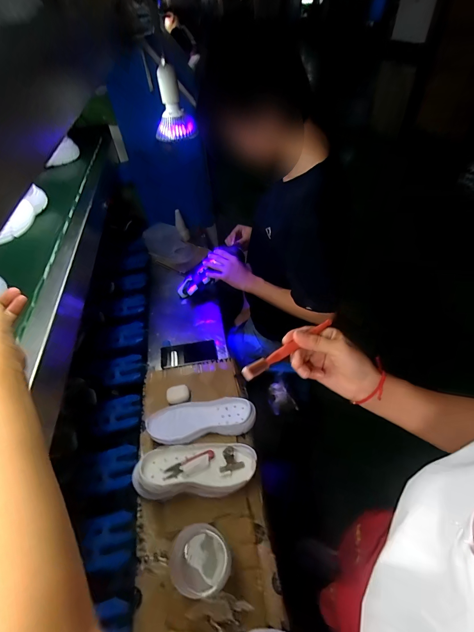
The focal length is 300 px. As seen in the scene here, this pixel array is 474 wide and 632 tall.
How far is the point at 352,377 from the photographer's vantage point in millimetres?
362

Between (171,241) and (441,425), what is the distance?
1053mm

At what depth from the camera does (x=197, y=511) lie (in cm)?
58.7

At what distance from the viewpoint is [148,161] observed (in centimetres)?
124.1

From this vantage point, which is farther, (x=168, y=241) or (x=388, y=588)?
(x=168, y=241)

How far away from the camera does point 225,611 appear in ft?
1.610

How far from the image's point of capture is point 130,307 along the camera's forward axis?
1050 millimetres

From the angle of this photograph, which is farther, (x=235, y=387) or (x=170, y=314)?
(x=170, y=314)

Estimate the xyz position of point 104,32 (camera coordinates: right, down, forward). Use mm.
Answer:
(-424, -908, 960)

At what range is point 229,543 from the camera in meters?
0.551

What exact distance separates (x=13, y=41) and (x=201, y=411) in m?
0.884

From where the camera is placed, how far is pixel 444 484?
244mm

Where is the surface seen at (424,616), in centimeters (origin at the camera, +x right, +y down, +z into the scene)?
(12.4, 19.9, 19.9)

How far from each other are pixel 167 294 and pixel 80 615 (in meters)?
0.974

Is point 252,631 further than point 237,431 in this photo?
No

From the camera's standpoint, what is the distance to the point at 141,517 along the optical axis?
1.948 ft

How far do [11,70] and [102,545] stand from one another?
1030 mm

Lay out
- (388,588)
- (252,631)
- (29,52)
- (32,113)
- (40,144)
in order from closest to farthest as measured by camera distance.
(388,588) → (252,631) → (29,52) → (32,113) → (40,144)

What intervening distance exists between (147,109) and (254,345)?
0.945m

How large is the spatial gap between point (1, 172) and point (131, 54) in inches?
22.55

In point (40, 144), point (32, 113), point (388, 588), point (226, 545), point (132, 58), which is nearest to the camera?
point (388, 588)

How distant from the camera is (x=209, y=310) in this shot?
102.5 centimetres

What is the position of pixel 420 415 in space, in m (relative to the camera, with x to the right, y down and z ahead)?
(0.227, 0.123, 0.370)
